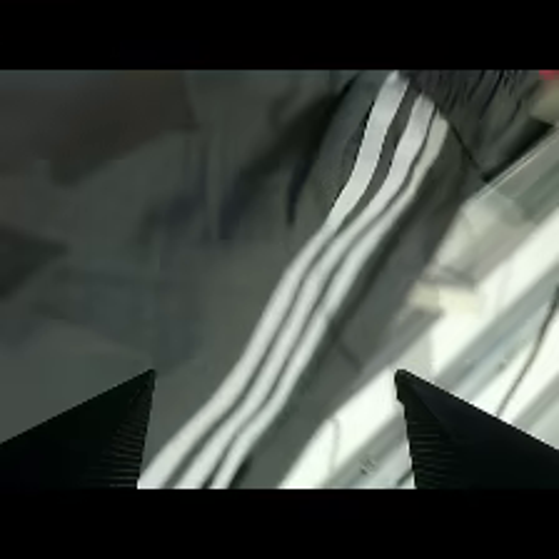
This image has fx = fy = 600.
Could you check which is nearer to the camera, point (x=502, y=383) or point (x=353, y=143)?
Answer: Point (x=353, y=143).
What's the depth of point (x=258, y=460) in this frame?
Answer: About 0.34 m.
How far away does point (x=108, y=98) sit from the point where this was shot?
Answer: About 0.21 m.
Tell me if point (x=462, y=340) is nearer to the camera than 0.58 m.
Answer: Yes.
